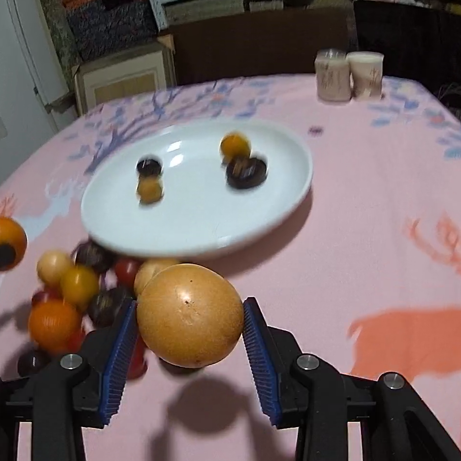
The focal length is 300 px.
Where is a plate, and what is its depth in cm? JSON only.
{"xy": [277, 220], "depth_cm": 23.1}
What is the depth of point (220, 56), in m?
1.231
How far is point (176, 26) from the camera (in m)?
1.203
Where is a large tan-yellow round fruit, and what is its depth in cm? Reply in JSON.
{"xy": [190, 315], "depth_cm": 10.4}
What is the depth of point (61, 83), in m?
1.508
